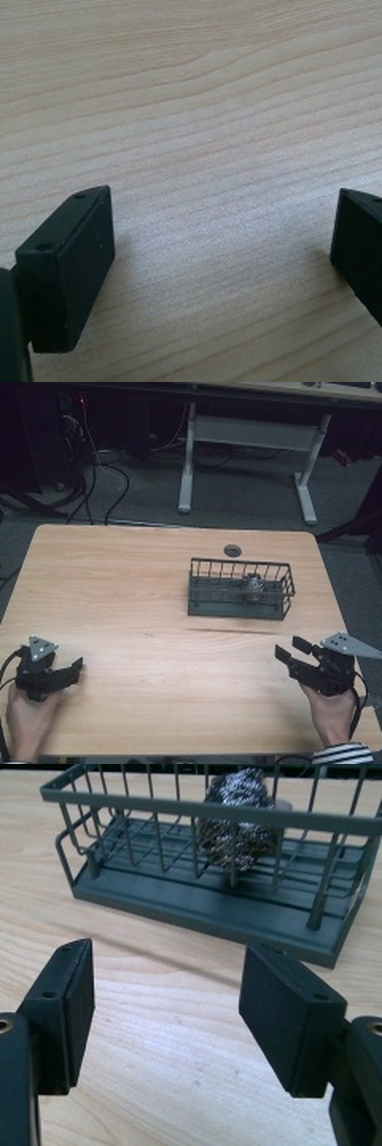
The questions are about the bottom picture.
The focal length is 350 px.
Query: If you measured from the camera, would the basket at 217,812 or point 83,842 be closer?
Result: the basket at 217,812
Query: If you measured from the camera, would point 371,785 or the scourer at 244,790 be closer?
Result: the scourer at 244,790
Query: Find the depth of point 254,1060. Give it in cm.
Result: 20.5 centimetres
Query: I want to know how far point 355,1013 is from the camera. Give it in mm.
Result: 224 millimetres
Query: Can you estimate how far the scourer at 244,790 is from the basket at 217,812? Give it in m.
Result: 0.028 metres
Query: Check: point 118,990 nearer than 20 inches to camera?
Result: yes
